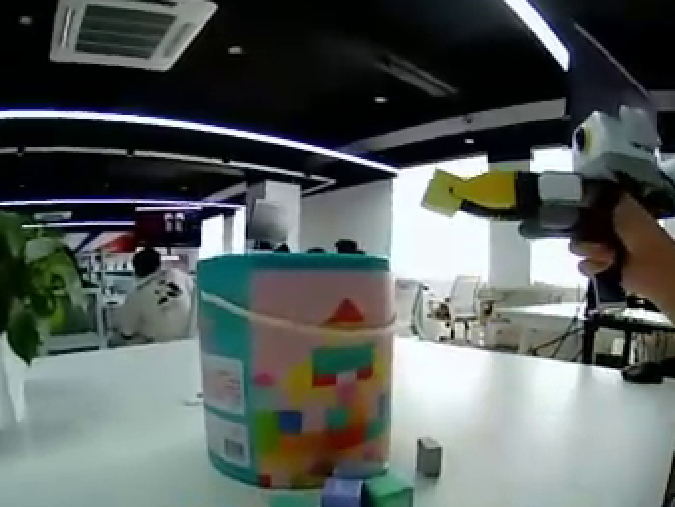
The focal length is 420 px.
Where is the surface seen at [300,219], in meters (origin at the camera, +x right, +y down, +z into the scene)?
(-0.591, -0.555, 6.806)

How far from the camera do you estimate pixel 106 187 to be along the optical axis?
618.9 cm

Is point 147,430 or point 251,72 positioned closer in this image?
point 147,430

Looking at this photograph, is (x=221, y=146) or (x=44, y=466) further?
(x=221, y=146)

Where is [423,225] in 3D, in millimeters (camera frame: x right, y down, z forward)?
(1158, -396, 5639)

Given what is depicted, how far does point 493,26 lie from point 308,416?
347.4 centimetres

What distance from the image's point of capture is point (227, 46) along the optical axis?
10.244ft

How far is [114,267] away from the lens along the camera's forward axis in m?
5.624

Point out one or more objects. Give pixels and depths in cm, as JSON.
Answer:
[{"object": "pink tub", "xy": [298, 370], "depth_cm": 32.6}, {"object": "yellow block", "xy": [447, 193], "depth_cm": 31.5}]

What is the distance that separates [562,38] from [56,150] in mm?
5313

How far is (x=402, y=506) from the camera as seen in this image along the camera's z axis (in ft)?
0.865

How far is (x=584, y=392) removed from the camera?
593 millimetres

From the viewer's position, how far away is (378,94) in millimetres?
4298

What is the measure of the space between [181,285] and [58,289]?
223.2 cm

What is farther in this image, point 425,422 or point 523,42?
point 523,42

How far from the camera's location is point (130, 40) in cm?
220.5

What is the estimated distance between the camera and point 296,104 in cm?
444.2

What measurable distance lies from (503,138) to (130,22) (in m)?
4.509
